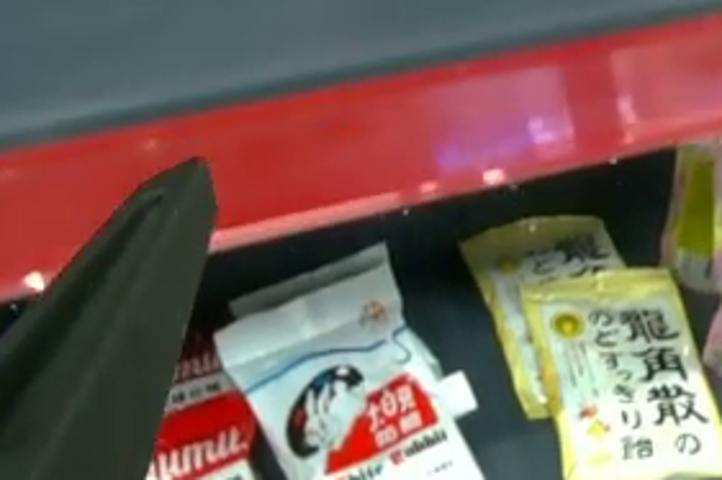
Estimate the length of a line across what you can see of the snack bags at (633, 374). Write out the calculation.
True size ≈ 12.6 cm
Opposite edges: (547, 393), (701, 361)
Size in pixels = √((701 - 547)² + (393 - 361)²) = 157 px
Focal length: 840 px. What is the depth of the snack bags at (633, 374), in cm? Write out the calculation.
Depth = focal length × true size / size in pixels = 840 × 12.6 / 157 = 67.4 cm
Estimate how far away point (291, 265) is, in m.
0.71
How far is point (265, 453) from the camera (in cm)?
60.9
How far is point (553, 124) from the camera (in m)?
0.28
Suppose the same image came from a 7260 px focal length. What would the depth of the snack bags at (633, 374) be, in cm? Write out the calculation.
Depth = focal length × true size / size in pixels = 7260 × 12.6 / 157 = 582.6 cm
